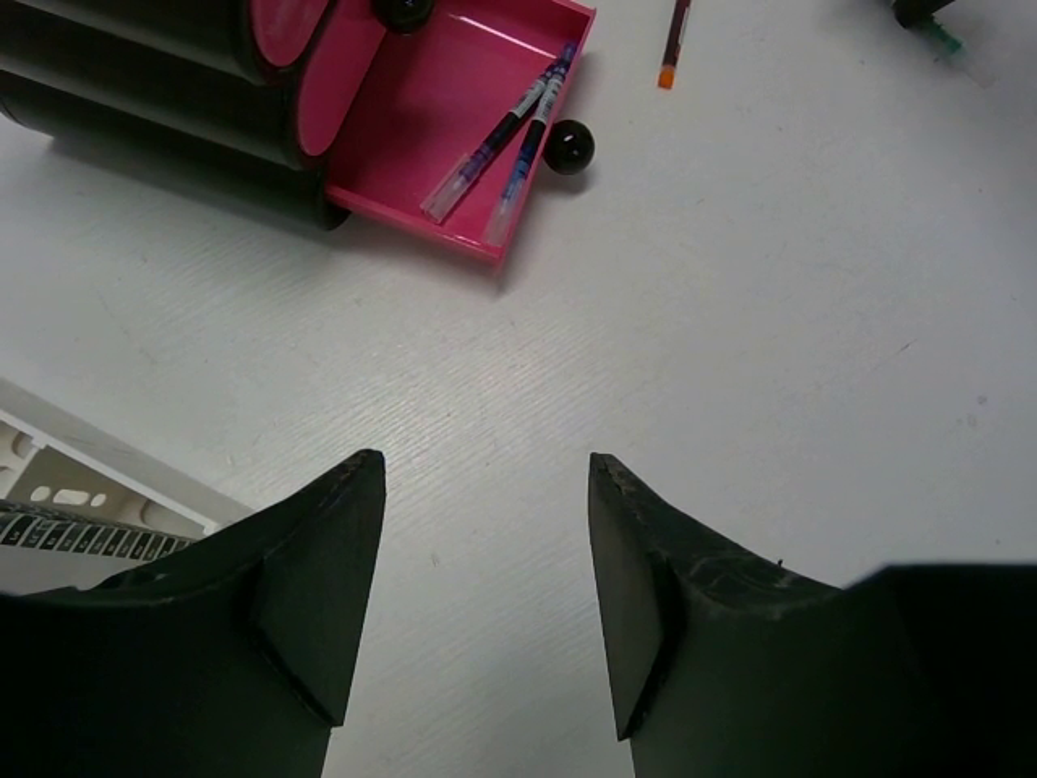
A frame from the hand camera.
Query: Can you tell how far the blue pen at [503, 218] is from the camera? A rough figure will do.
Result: 0.37 m
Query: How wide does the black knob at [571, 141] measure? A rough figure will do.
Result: 0.03 m
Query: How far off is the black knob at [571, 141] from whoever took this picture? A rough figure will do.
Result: 0.36 m
